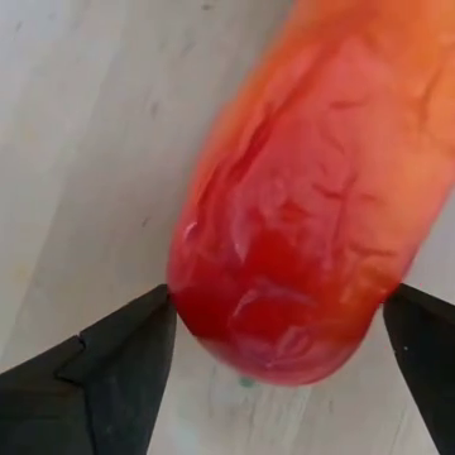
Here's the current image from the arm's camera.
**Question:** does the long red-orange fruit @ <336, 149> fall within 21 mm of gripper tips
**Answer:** No

